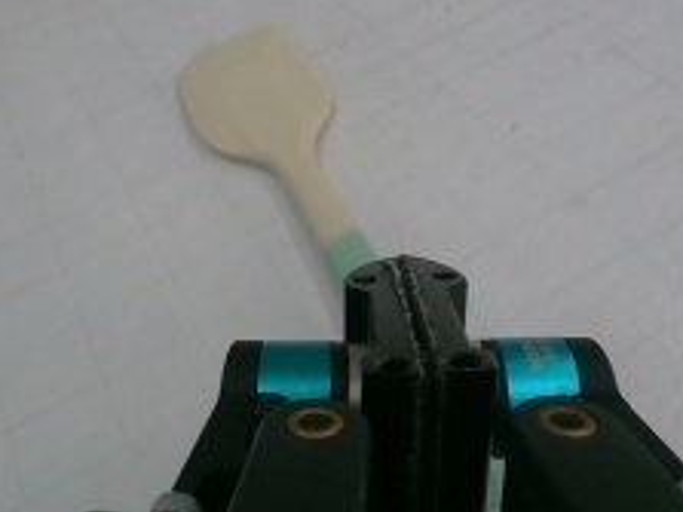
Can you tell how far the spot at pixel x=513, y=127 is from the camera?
18.2 centimetres.
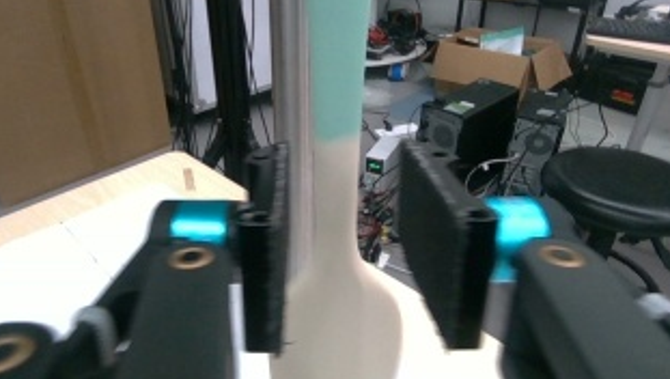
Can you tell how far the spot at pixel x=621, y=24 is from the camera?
127.9 centimetres.
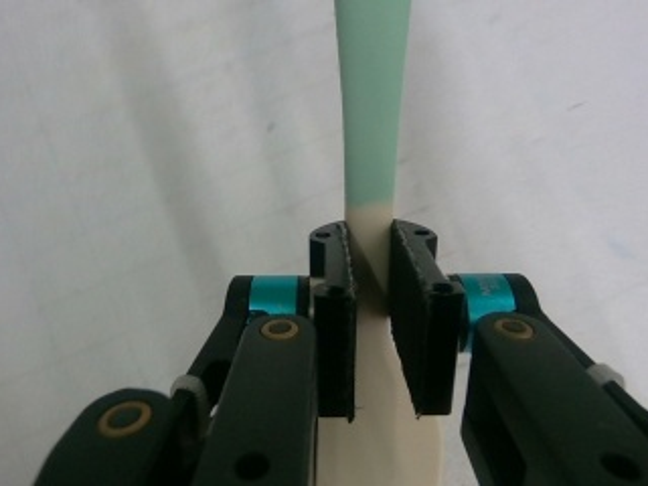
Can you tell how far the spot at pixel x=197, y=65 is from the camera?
16.1 centimetres.
